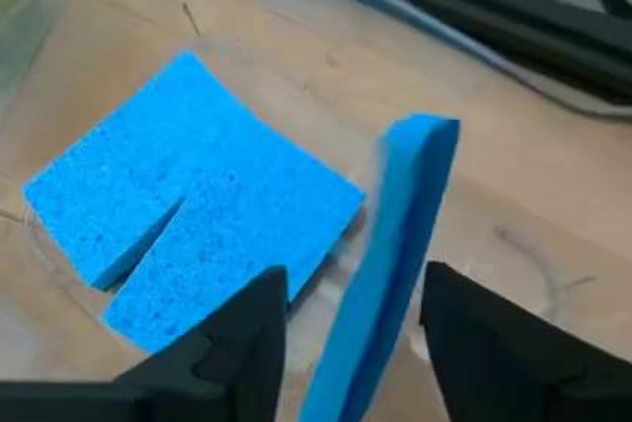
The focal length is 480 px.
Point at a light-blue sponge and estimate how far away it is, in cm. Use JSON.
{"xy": [184, 189], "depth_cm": 21.1}
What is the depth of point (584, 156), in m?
0.212
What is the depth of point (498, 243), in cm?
20.5
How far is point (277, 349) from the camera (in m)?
0.088
